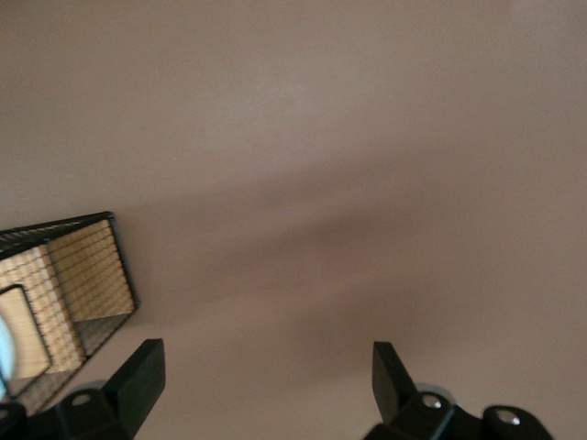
Input: Give the pixel coordinates of the basket. It may not be in the frame, in which case answer "n/a".
Output: <64, 293>
